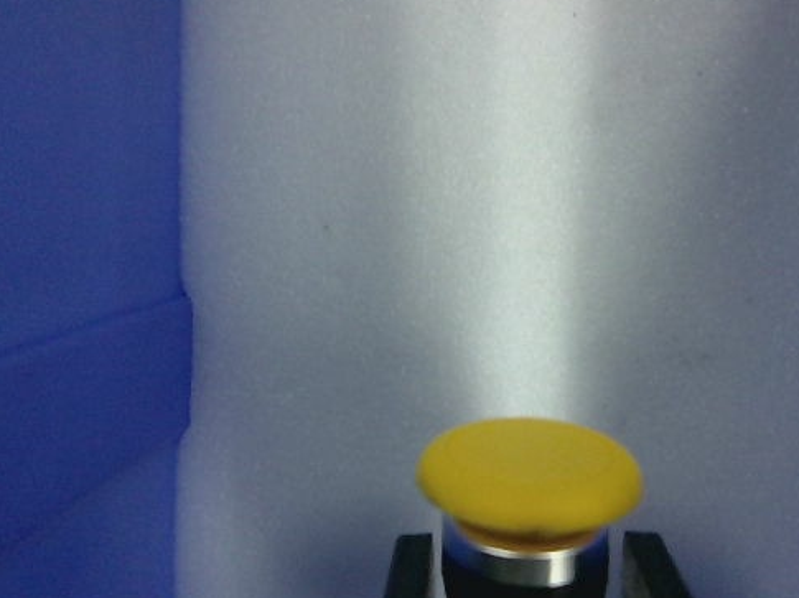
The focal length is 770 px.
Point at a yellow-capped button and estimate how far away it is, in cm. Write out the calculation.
Location: (521, 481)
Edges: (419, 483), (641, 483)
Size in pixels = 641 - 419 = 222 px
Real size ≈ 4.2 cm
Depth = focal length × real size / size in pixels = 770 × 4.2 / 222 = 14.6 cm
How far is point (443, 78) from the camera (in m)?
0.18
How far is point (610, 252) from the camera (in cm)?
18.5
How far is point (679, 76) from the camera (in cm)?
18.1
